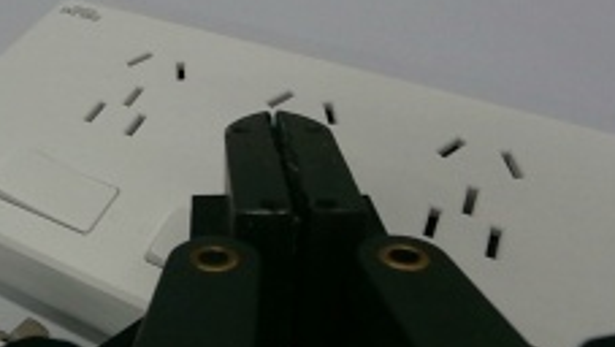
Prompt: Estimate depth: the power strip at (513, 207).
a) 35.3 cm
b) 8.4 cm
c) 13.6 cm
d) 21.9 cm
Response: c

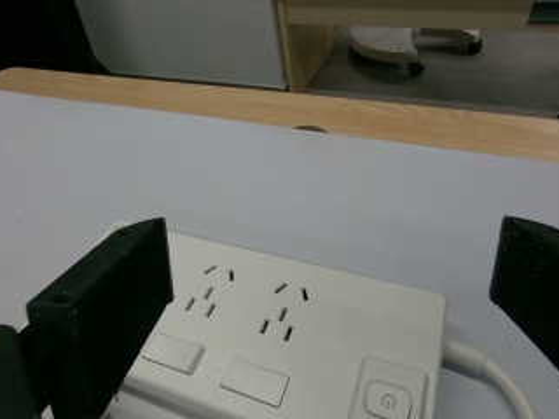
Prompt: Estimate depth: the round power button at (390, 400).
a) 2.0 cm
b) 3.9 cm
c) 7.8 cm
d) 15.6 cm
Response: d

